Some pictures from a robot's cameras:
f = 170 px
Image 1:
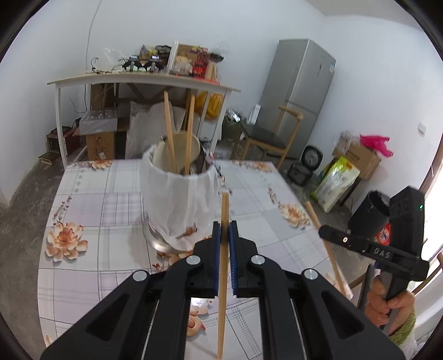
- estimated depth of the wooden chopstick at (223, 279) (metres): 0.111
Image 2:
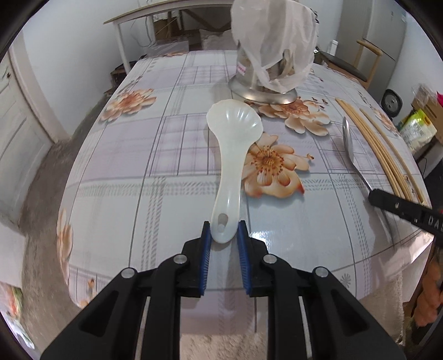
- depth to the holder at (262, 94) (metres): 0.220
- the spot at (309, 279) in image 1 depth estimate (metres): 0.061
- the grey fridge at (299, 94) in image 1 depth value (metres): 1.631
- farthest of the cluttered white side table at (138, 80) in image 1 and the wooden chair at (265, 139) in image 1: wooden chair
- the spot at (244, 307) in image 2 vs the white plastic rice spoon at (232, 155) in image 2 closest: spot at (244, 307) in image 2
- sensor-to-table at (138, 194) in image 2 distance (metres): 0.148
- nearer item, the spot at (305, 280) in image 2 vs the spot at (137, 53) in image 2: spot at (305, 280) in image 2
